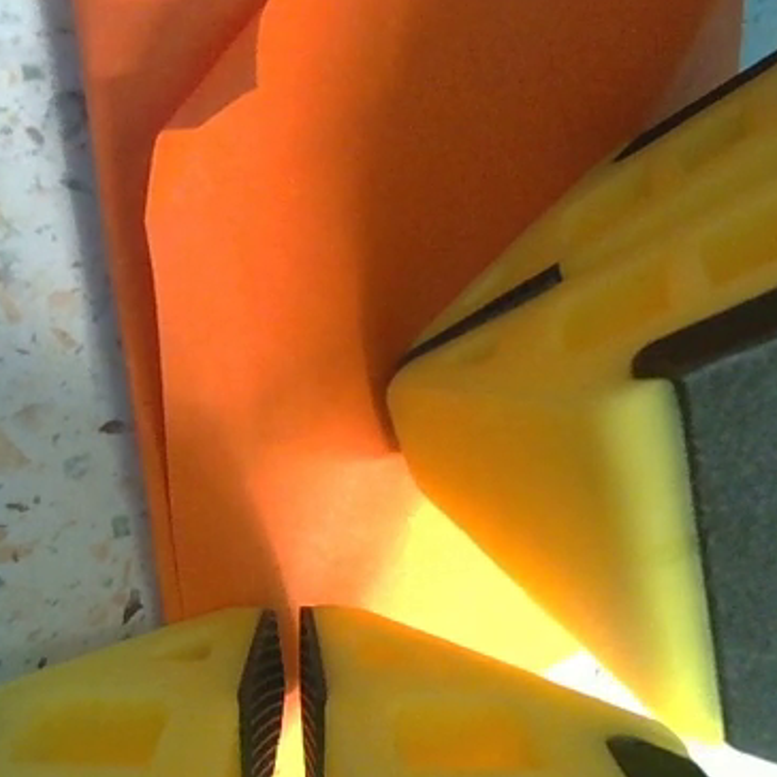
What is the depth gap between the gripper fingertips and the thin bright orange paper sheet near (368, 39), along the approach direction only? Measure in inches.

0.7 inches.

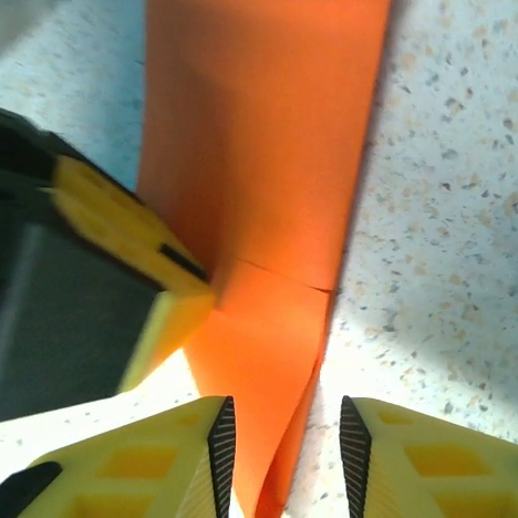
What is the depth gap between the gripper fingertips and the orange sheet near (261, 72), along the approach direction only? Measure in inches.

3.2 inches.

